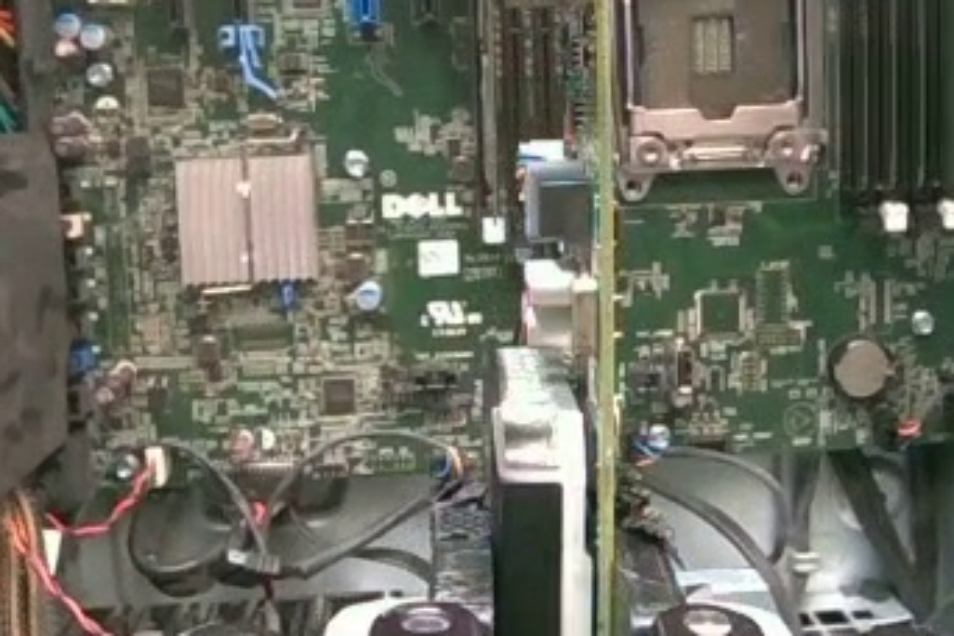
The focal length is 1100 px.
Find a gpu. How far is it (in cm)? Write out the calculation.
Location: (548, 470)
Opposite edges: (494, 592), (589, 589)
Size in pixels = √((589 - 494)² + (592 - 589)²) = 95 px
Actual size ≈ 1.1 cm
Distance = focal length × actual size / size in pixels = 1100 × 1.1 / 95 = 12.7 cm
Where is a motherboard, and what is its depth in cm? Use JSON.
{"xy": [274, 327], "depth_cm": 37.0}
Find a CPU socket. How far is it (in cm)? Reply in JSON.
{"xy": [718, 46], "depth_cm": 36.9}
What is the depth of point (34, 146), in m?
0.324
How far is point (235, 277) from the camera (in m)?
0.362
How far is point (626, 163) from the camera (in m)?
0.369
